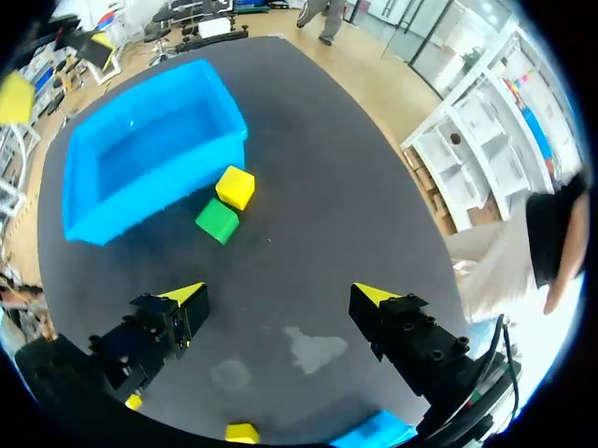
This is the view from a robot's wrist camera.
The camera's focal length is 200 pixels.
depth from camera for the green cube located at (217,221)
~17.8 cm
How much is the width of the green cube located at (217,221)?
~3.7 cm
